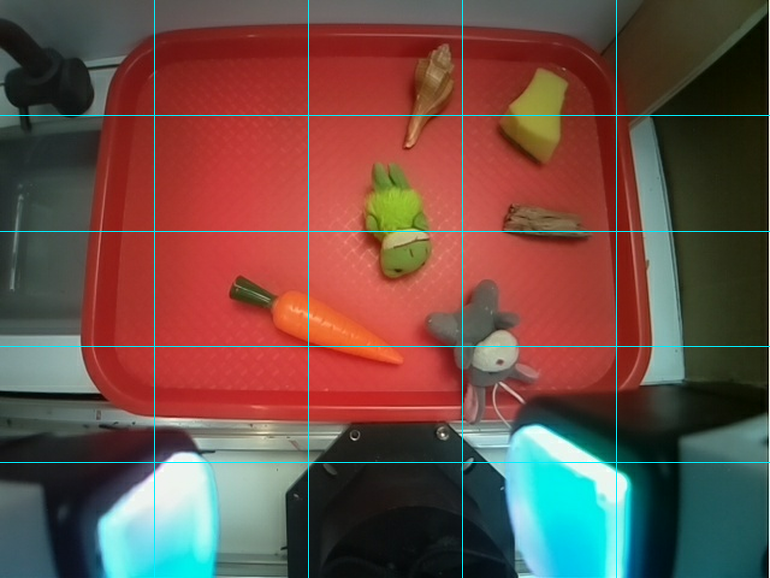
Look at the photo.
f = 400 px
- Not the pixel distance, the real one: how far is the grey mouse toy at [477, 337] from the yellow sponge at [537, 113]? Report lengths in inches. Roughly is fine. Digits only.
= 7
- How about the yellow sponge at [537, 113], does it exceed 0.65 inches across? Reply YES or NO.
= YES
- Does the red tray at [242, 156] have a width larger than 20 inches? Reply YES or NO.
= NO
